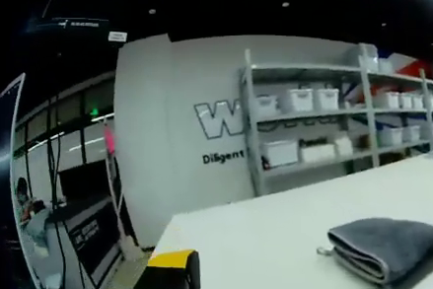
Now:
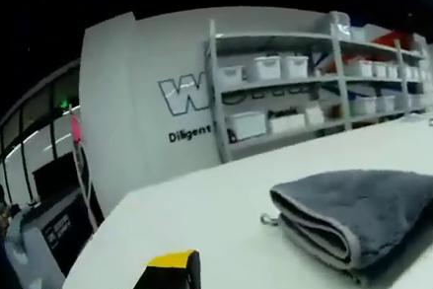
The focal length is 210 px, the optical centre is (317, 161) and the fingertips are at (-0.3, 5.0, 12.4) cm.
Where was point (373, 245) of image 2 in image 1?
[397, 269]
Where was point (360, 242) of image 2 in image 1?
[389, 267]
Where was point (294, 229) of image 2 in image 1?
[345, 258]
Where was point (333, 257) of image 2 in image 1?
[373, 276]
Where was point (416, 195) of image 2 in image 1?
[425, 240]
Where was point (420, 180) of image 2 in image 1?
[428, 230]
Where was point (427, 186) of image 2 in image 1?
[432, 234]
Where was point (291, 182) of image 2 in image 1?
[341, 226]
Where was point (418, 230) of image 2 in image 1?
[429, 261]
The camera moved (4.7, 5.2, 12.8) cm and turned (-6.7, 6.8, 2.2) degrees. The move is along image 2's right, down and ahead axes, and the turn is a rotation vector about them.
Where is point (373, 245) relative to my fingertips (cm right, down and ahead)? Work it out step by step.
Same point in image 1: (397, 269)
Lens distortion: too large to triangulate
Depth ≈ 16.5 cm
Right of the camera ≈ 4.8 cm
Down from the camera ≈ 7.2 cm
Offset = (right, down, depth) − fingertips = (4.8, 7.2, 16.5) − (-0.3, 5.0, 12.4) = (5.1, 2.2, 4.1) cm
Between the fingers? no
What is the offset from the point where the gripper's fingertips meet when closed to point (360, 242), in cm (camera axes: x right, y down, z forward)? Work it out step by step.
Same point in image 1: (389, 267)
Lens distortion: too large to triangulate
Depth ≈ 16.5 cm
Right of the camera ≈ 3.7 cm
Down from the camera ≈ 6.9 cm
Offset = (right, down, depth) − fingertips = (3.7, 6.9, 16.5) − (-0.3, 5.0, 12.4) = (4.0, 1.9, 4.1) cm
Between the fingers? no
